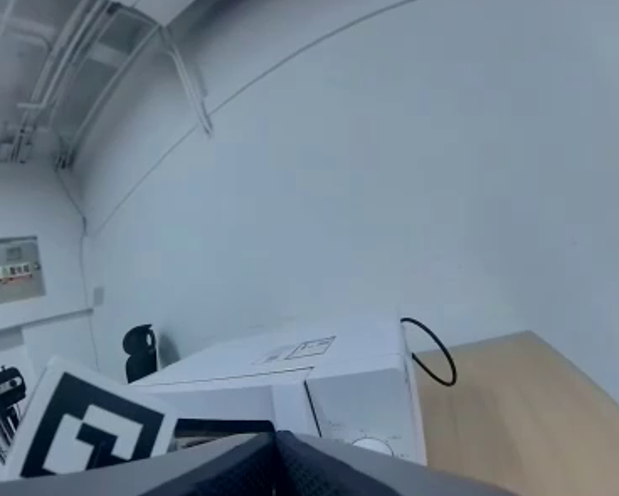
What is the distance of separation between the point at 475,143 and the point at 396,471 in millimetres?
1139

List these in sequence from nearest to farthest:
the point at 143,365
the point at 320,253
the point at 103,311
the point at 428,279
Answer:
the point at 428,279 < the point at 320,253 < the point at 143,365 < the point at 103,311

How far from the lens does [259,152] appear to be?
1254mm

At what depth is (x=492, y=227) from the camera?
87.6 centimetres

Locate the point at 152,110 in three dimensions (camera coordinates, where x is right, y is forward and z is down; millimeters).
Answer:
(-1095, 1615, -1069)

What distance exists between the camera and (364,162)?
1.066 metres

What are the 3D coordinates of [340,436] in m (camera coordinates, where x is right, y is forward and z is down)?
(0.032, 0.184, 0.161)

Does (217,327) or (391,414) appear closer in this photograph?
(391,414)

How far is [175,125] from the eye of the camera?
1.501m

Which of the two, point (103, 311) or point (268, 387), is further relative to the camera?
point (103, 311)

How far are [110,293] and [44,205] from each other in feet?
3.956

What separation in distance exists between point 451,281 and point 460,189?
345mm

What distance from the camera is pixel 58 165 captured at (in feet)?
6.468

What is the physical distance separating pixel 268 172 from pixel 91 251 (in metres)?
2.038

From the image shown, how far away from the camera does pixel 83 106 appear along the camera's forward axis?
5.666 ft

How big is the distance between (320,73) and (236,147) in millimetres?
548

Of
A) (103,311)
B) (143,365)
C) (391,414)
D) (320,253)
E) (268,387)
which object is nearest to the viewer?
(391,414)

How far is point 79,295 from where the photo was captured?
1.825 metres

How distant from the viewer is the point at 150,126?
5.291 ft

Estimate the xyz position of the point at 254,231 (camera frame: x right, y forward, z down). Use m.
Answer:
(-0.267, 1.254, -0.088)

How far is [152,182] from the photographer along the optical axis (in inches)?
62.41

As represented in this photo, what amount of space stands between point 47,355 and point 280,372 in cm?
260.6

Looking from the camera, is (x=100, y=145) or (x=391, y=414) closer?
(x=391, y=414)
